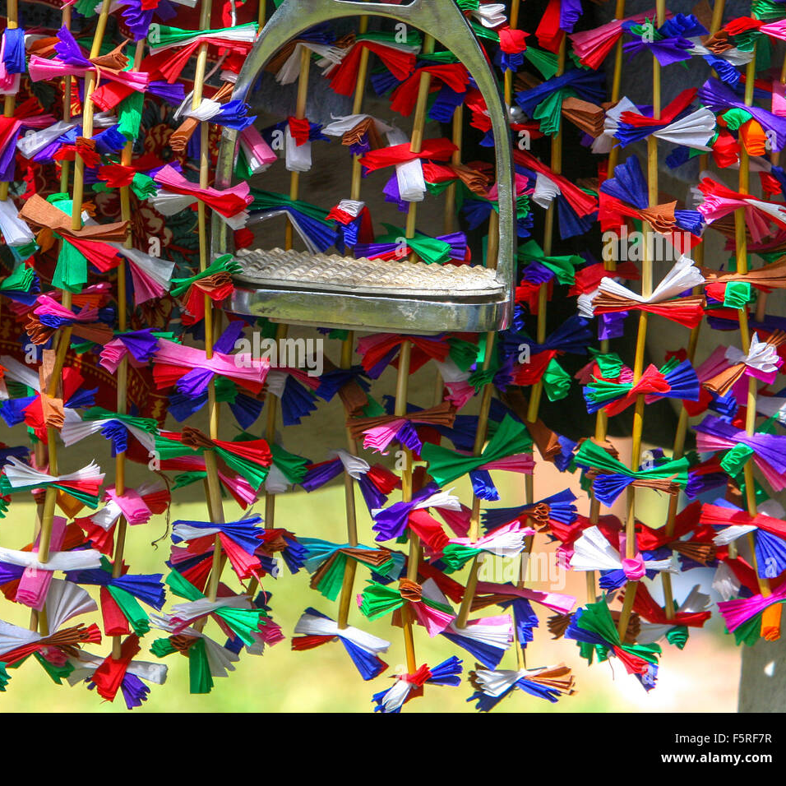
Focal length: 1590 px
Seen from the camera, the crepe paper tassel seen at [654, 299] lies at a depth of 74.2 centimetres.
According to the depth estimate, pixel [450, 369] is 76.2 centimetres from the camera.
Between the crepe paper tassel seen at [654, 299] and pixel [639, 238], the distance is 3.5 centimetres.
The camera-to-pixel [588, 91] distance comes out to 74.9 centimetres.
